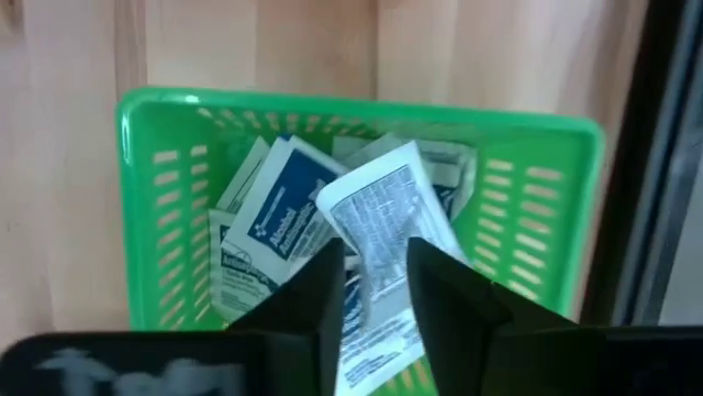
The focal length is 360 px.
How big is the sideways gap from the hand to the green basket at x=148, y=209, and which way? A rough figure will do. 7 cm to the left, more or less.
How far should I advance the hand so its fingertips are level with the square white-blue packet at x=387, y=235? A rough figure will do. 1 cm along the approach axis.
